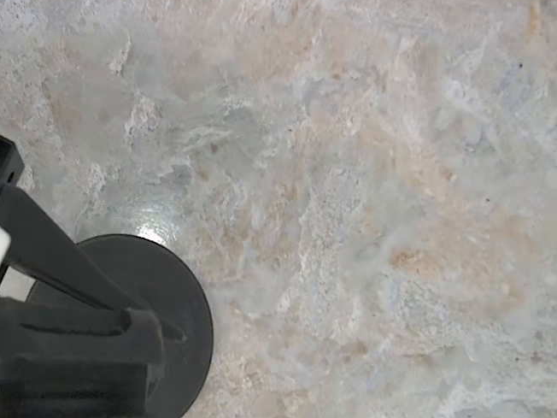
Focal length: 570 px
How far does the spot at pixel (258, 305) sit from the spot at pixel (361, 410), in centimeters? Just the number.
8.8
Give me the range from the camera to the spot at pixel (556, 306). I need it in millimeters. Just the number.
415
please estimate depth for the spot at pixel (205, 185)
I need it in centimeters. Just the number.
36.0
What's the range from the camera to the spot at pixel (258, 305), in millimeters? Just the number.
359
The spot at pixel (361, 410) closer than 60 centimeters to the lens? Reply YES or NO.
YES.
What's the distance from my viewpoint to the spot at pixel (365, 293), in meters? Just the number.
0.380
